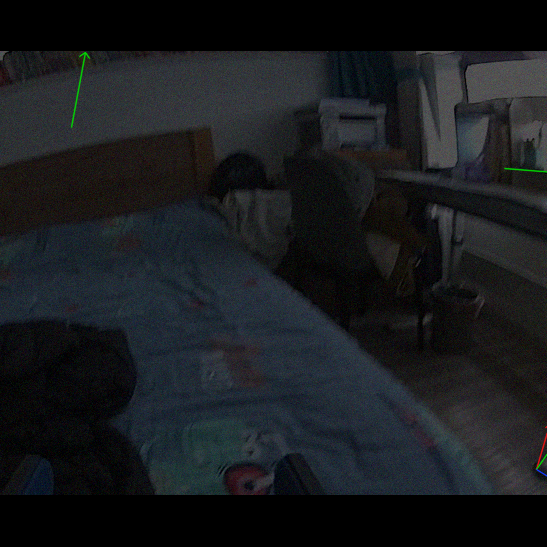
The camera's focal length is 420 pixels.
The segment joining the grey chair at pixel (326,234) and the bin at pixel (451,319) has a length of 2.3 feet.
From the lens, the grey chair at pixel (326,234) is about 5.4 feet away.
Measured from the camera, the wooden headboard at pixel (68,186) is 6.4 feet away.
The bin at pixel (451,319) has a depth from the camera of 5.7 feet.
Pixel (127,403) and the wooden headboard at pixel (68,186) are 5.5 feet apart.
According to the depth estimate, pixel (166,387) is 2.3 feet from the camera.
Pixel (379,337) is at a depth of 6.5 feet.
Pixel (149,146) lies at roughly 6.7 feet from the camera.
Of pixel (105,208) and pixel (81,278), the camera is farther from pixel (105,208).
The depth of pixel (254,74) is 7.0 feet.
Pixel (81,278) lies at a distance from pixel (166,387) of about 2.9 feet.
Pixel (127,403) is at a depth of 2.1 feet.
